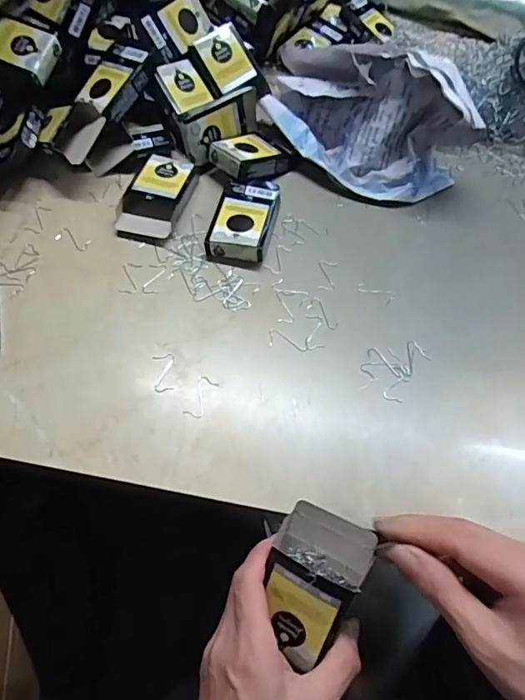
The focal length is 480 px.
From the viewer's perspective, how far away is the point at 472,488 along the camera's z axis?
35.5cm

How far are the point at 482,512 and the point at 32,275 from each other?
42.3 cm

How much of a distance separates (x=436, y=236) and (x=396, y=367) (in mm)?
167

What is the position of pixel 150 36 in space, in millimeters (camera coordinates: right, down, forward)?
(-120, -335, 508)

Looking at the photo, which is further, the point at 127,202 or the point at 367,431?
the point at 127,202

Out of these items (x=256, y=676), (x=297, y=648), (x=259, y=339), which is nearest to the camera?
(x=256, y=676)

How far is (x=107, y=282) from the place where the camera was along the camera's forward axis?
0.434 meters

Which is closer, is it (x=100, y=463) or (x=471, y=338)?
(x=100, y=463)

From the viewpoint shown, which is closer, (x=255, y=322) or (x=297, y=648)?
(x=297, y=648)

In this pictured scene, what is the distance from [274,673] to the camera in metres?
0.266

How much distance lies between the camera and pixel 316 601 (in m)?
0.287

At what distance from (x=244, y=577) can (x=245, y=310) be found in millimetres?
222

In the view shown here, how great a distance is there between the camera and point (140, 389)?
1.249 feet

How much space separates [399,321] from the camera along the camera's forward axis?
0.428m

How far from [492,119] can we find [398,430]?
0.409 metres

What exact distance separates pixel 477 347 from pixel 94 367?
0.328m

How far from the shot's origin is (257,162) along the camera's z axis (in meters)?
0.487

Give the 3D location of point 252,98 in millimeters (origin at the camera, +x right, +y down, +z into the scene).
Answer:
(-11, -271, 513)

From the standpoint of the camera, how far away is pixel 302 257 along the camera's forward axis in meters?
0.464

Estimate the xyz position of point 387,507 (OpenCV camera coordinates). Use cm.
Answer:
(9.1, 11.4, 34.4)

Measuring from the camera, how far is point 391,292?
445 mm

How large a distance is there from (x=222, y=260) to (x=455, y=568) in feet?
1.040

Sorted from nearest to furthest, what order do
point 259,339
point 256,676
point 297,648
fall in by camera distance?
1. point 256,676
2. point 297,648
3. point 259,339
